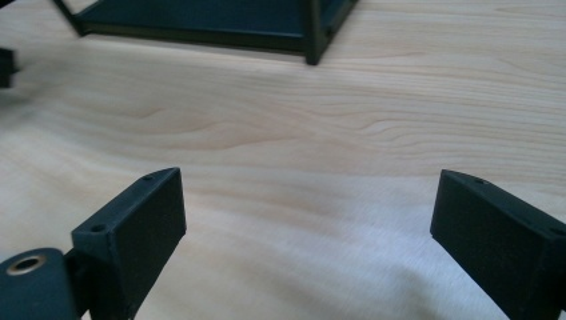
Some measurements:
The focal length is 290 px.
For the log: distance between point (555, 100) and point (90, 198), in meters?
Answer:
~0.197 meters
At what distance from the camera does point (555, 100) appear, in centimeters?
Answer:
About 11.5 centimeters.
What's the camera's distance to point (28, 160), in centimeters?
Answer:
Point (28, 160) sits about 14.7 centimeters away.
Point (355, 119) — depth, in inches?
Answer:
5.0 inches from the camera.
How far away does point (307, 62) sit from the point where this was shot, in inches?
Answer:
Depth: 6.1 inches.
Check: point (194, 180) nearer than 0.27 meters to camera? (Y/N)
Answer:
Y
